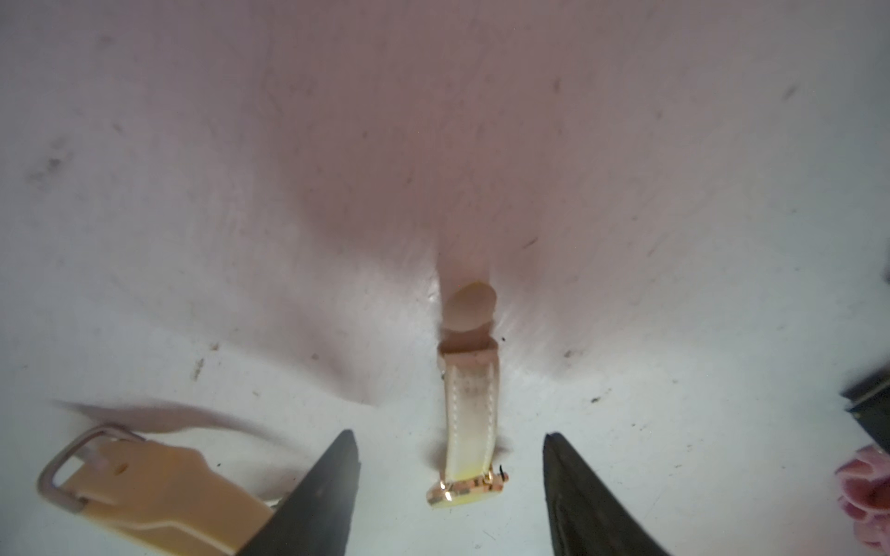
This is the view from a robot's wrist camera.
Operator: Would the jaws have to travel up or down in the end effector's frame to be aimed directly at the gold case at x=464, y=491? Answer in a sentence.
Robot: It's down in the gripper's frame.
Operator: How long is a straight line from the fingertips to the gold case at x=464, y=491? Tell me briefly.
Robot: 4.2 cm away.
